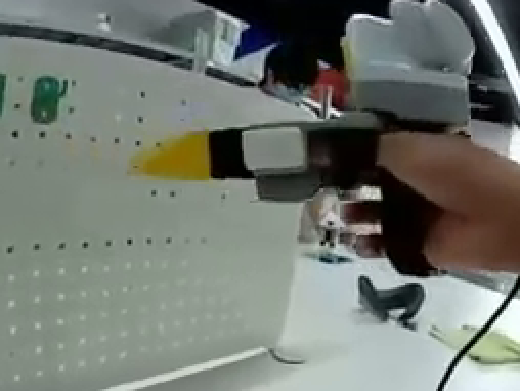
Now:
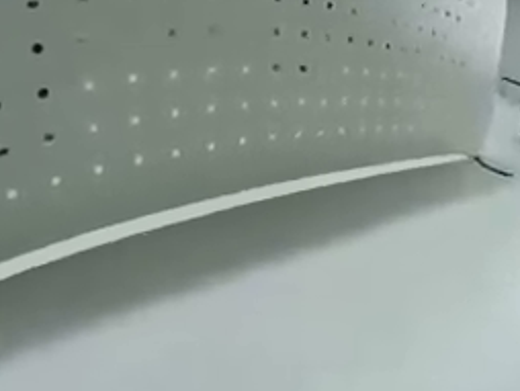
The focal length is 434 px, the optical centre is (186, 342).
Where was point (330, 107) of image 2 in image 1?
[96, 342]
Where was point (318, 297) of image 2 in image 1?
out of view
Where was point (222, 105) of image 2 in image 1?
[3, 353]
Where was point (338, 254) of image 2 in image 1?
out of view
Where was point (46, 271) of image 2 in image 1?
out of view
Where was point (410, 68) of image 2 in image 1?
[180, 295]
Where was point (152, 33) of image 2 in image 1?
out of view
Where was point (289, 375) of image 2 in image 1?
out of view
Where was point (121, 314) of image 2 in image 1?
out of view
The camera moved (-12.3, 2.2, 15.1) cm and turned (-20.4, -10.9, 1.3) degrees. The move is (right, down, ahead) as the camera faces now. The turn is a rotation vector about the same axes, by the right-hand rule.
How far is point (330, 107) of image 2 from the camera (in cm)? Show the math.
Match in image 1: (96, 342)
Lens distortion: too large to triangulate
Estimated depth: about 28.7 cm
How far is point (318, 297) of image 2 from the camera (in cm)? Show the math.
Match in image 1: out of view, so can't triangulate
Estimated depth: about 22.0 cm
